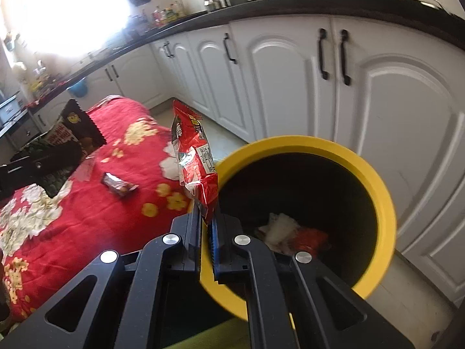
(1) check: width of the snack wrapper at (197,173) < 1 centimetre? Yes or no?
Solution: no
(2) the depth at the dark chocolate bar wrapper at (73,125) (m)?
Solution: 0.132
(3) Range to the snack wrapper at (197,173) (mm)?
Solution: 116
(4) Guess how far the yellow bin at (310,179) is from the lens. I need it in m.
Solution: 0.302
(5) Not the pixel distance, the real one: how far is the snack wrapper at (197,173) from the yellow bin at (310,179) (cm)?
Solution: 26.3
